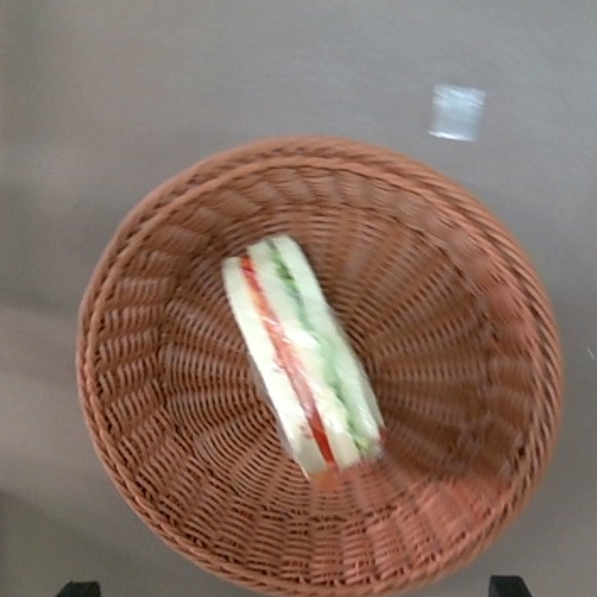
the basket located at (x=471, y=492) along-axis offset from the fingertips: 25 centimetres.
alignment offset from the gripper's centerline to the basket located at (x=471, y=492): Right: 10 centimetres, down: 8 centimetres.
